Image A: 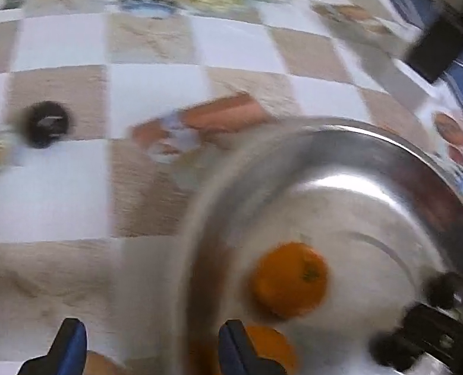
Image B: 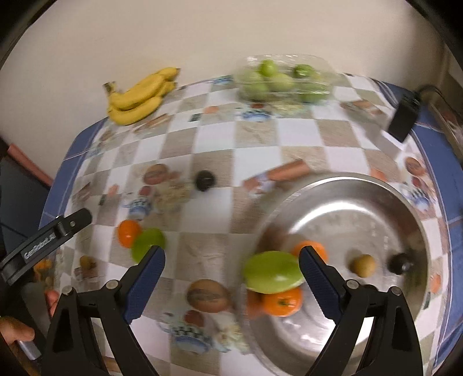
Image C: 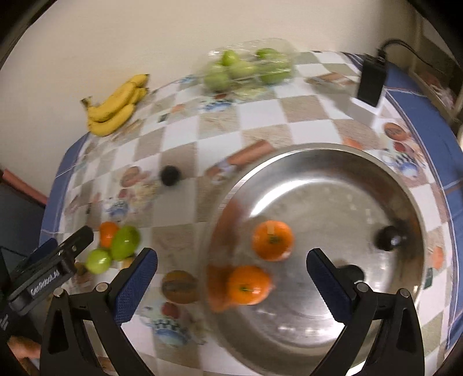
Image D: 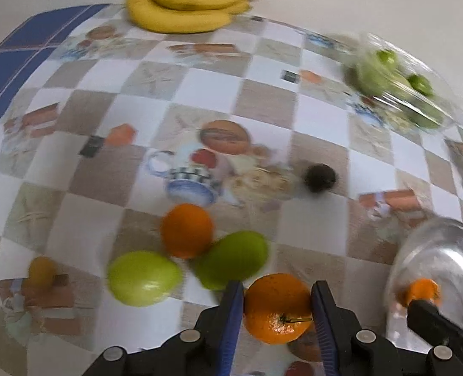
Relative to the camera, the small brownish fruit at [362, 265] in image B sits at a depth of 13.4cm.
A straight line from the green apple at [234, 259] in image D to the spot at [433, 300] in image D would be 18.6cm long.
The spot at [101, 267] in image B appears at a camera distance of 22.3cm.
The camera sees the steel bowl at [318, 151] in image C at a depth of 16.0cm.
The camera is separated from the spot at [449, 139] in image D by 32.2cm.
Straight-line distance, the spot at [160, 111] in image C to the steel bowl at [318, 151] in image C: 31.6cm.
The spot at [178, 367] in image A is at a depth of 12.7cm.
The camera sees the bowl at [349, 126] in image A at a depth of 21.3cm.
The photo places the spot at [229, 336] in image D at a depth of 8.1cm.
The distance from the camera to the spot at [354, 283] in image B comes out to 6.4cm.
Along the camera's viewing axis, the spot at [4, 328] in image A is 13.9cm out.
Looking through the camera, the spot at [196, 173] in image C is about 22.9cm away.
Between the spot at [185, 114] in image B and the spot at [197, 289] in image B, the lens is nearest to the spot at [197, 289] in image B.
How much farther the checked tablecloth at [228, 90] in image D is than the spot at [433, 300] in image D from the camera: 11.5cm.
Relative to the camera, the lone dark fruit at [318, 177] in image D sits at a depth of 22.3cm.
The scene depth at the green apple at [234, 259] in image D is 17.1cm.
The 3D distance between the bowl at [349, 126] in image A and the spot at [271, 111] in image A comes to 5.7cm.
